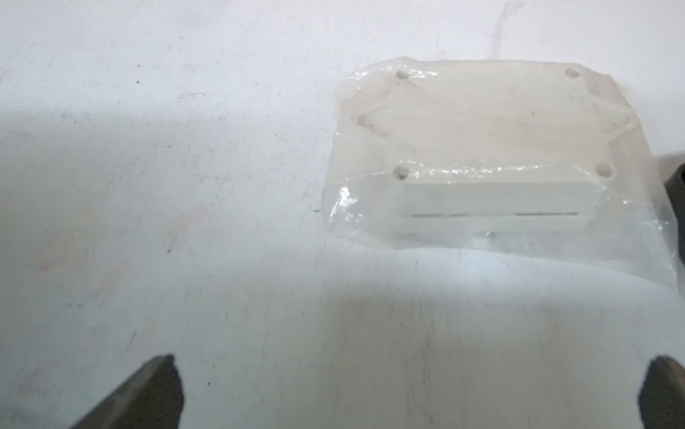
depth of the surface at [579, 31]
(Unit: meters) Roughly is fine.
0.25

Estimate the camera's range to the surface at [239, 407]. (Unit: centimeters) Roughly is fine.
18

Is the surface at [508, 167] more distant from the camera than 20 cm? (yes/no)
No.

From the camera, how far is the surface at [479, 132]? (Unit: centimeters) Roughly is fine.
17

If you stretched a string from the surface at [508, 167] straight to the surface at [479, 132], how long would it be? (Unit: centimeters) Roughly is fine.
2

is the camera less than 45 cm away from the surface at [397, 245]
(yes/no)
Yes.

